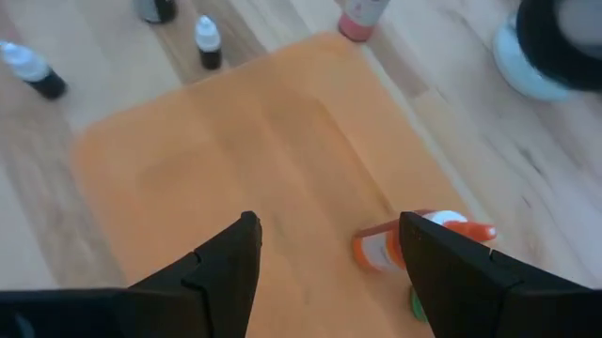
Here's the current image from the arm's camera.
Give the pixel coordinates of the mat. (235, 149)
The spot at (265, 84) — depth? Give it in cm. 26.8 centimeters
How long would a straight line from the spot at (134, 95) to the spot at (39, 78) be? Give it in cm. 5.7 centimeters
